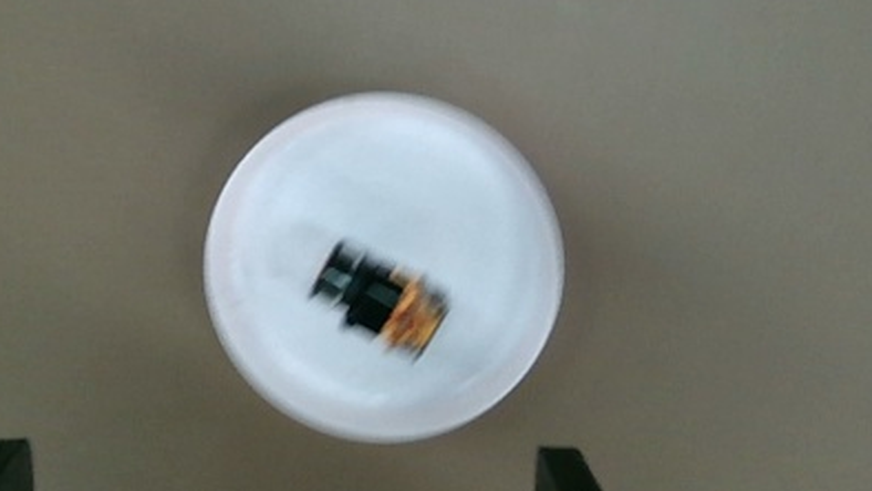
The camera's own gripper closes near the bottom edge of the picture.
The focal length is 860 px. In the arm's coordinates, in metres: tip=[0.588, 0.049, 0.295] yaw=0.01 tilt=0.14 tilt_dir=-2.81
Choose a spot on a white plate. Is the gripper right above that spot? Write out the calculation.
White plate: pixel (399, 175)
Going straight down, the gripper lands at: (396, 183)
Error right in the image ≈ 0.001 m
Error up in the image ≈ 0.004 m
Image right, in the arm's axes = (cos(yaw), sin(yaw)) = (cos(0.01), sin(0.01)) = (1.000, 0.010)
Image up, in the arm's axes = (-sin(yaw), cos(yaw)) = (-0.010, 1.000)
Move = error right · image right + error up · image up = 0.001 · (1.000, 0.010) + 0.004 · (-0.010, 1.000) = (0.001, 0.004) m
Goal = tip + move = (0.588, 0.049) + (0.001, 0.004) = (0.589, 0.053) m
Length of the move = √(0.001² + 0.004²) = 0.004 m
Lined up (within 0.02 m)? 0.004 < 0.02, so yes
